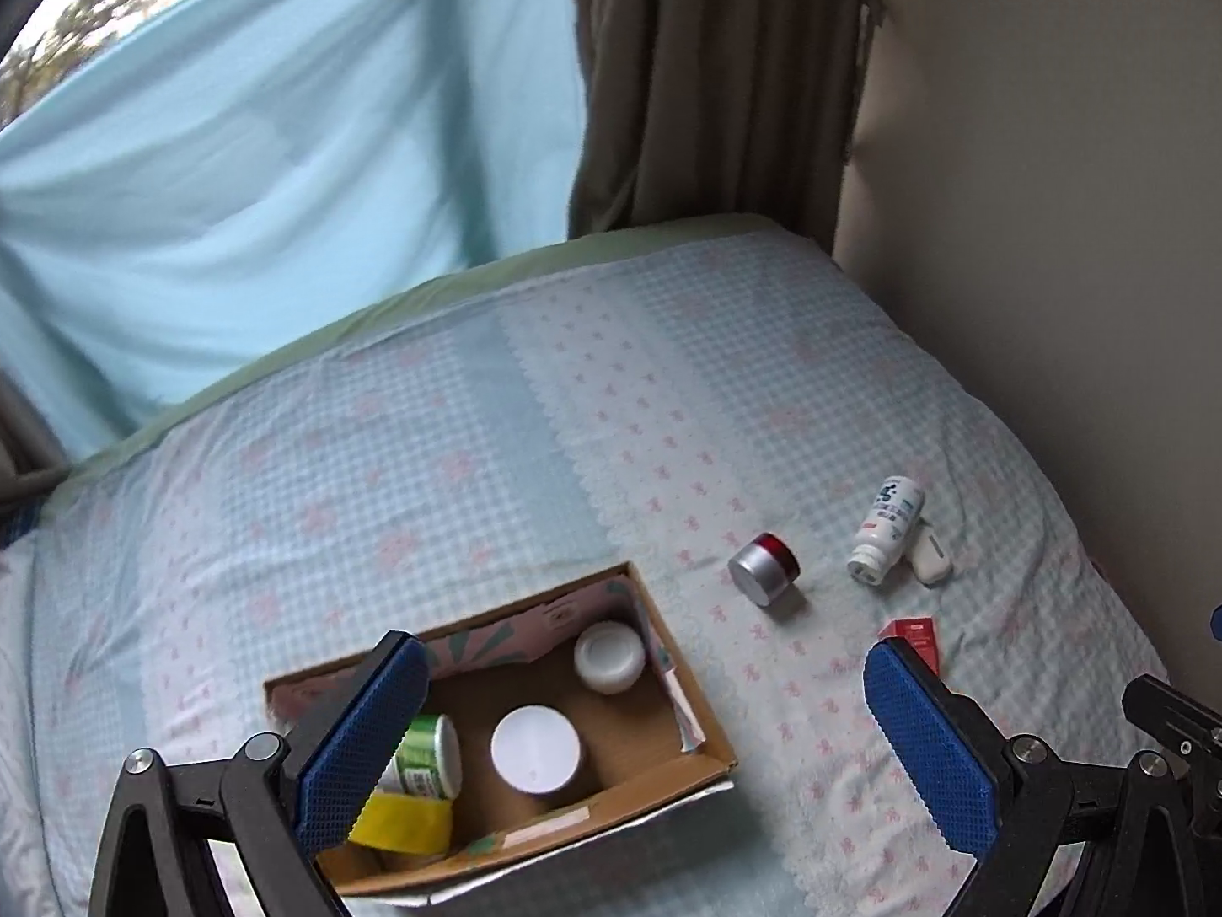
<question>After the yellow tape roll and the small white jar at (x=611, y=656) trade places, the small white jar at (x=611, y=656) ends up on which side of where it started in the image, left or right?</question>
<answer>Left</answer>
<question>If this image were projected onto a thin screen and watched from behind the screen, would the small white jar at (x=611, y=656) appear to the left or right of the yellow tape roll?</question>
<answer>Left</answer>
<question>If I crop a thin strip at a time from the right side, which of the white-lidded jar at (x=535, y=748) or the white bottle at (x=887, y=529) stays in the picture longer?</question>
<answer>The white-lidded jar</answer>
